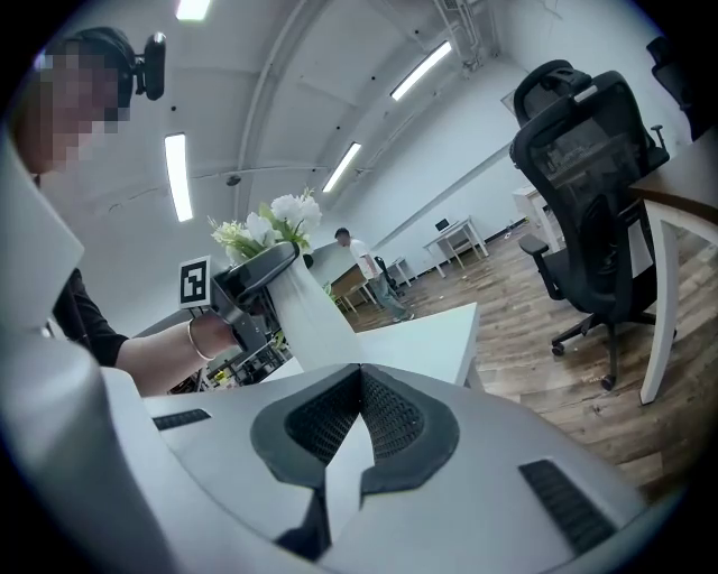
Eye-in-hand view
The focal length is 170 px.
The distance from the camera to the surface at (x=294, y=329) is 186 mm.
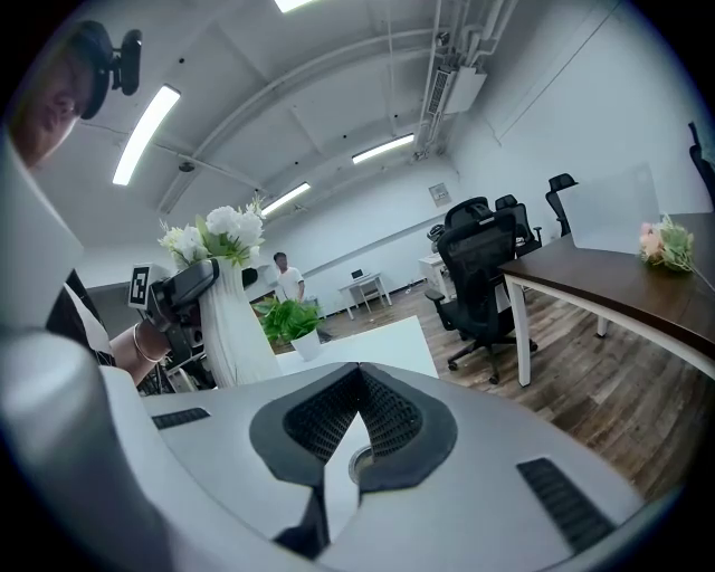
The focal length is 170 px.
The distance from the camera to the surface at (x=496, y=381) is 798 mm.
